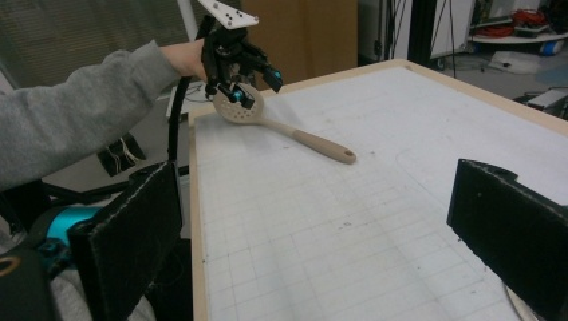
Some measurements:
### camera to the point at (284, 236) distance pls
32.3 centimeters

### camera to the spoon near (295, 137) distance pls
48.1 centimeters

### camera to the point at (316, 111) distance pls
56.6 centimeters

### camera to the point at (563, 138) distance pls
39.3 centimeters

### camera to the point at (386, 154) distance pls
42.0 centimeters

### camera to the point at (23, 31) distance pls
212.7 centimeters

